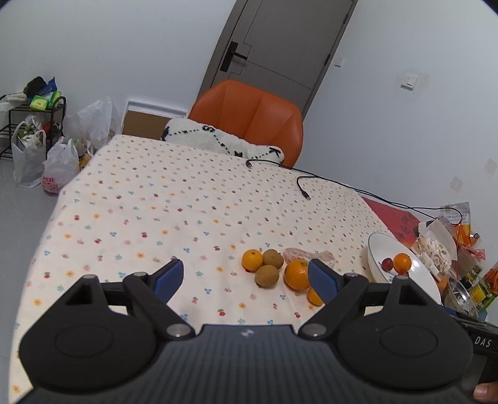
**Question:** If the small dark red fruit at pixel (386, 264) were moved halfway toward the small orange at pixel (251, 258), would it then be left of the small orange at pixel (251, 258) in the camera's view?
(A) yes (B) no
**Answer:** B

**Question:** After turning the printed photo 360 degrees, which side of the small dark red fruit at pixel (386, 264) is the small orange at pixel (251, 258) on, left or right?
(A) right (B) left
**Answer:** B

